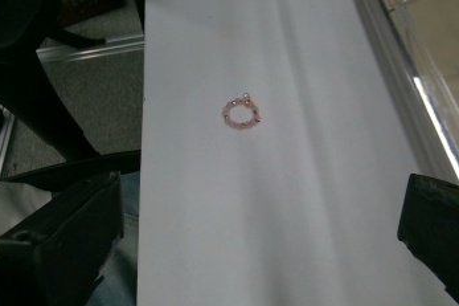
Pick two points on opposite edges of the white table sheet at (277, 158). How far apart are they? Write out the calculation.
Actual span ≈ 19.1 cm
Edges: (142, 158), (416, 158)
Span in pixels = 416 - 142 = 274 px
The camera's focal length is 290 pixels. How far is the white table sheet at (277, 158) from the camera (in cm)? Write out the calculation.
Depth = focal length * actual span / span in pixels = 290 * 19.1 / 274 = 20.2 cm
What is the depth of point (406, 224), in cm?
8.4
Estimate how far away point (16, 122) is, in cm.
108.8
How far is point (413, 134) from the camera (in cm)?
19.6
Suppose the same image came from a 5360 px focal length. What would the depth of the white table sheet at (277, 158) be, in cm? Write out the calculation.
Depth = focal length * actual span / span in pixels = 5360 * 19.1 / 274 = 373.6 cm
